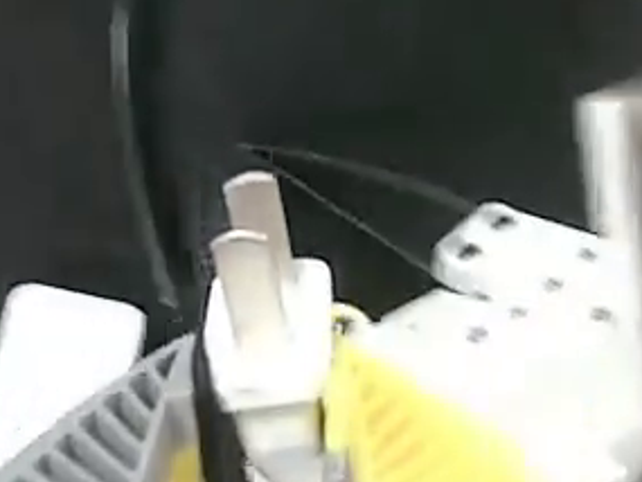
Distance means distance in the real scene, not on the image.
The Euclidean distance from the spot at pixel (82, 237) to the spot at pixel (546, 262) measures 13.0 cm.
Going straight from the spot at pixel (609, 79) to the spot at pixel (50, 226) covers 17.8 cm.
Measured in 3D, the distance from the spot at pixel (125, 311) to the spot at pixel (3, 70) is 7.0 cm.
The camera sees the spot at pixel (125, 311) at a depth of 26.1 cm.
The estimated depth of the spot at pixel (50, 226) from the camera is 26.2 cm.
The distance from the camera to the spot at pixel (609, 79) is 32.4 cm.
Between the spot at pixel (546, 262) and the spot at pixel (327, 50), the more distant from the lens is the spot at pixel (327, 50).
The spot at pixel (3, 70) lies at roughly 26.3 cm from the camera.
